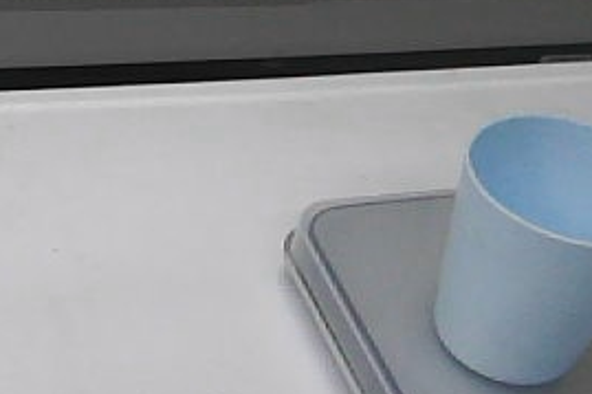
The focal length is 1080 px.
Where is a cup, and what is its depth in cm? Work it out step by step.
Position in the image: (564, 212)
Endpoints: (518, 383), (588, 127)
Apparent size = sqrt((588 - 518)^2 + (383 - 127)^2) = 265 px
Physical size: about 10.0 cm
Distance from the camera = focal length * physical size / apparent size = 1080 * 10.0 / 265 = 40.8 cm
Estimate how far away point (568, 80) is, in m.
0.677
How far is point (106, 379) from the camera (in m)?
0.446
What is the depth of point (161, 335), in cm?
46.8
